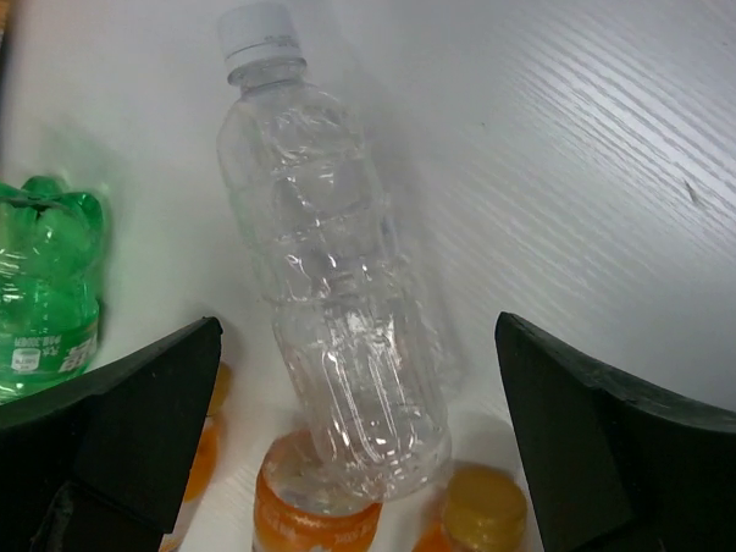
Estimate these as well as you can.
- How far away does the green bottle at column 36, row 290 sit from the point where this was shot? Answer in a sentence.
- The depth of the green bottle at column 36, row 290 is 9.1 inches.
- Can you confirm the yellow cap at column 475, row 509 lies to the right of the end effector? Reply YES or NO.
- YES.
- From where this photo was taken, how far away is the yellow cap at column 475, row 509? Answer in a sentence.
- Seen from the camera, the yellow cap at column 475, row 509 lies at a depth of 9.0 inches.
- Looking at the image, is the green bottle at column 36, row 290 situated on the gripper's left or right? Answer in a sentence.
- In the photo, the green bottle at column 36, row 290 is found to the left of the gripper.
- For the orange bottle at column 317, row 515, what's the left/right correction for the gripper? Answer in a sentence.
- To be in line with the orange bottle at column 317, row 515, the fingertips should slide 0.8 inches to the left.
